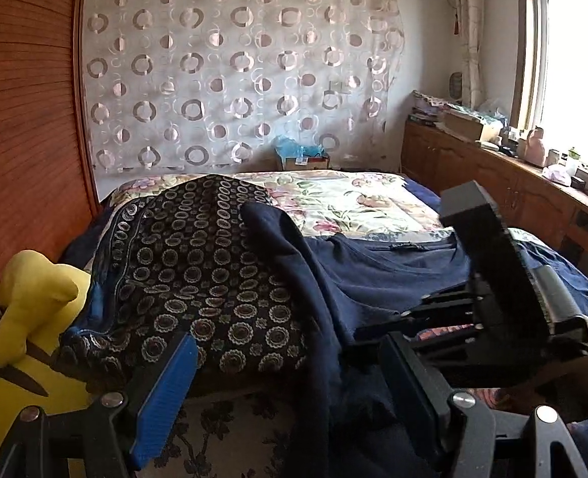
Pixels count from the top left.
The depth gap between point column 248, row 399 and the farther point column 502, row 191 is 121 cm.
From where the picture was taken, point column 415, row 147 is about 209 cm away.
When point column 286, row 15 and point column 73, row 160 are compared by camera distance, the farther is point column 286, row 15.
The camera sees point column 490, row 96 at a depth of 173 cm.
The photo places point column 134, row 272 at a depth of 23 cm.
